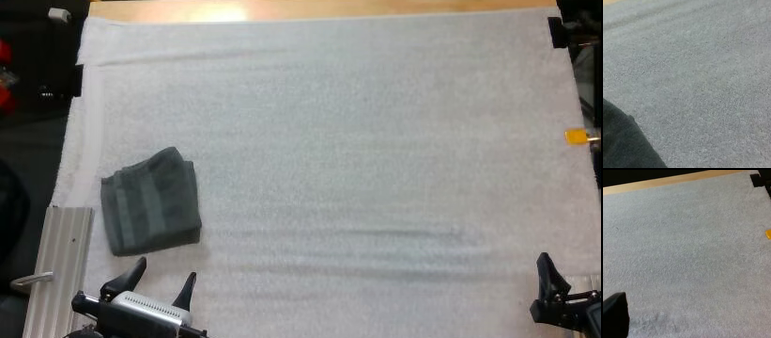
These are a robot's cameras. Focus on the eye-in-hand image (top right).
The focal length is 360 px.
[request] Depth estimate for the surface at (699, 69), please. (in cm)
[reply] 36.9 centimetres
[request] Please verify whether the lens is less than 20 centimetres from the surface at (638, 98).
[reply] no
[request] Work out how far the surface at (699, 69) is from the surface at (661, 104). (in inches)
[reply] 2.3 inches
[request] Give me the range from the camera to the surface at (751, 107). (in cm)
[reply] 32.4 centimetres
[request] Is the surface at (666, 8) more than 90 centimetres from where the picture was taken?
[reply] no
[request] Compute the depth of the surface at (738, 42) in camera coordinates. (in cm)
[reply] 38.8 centimetres
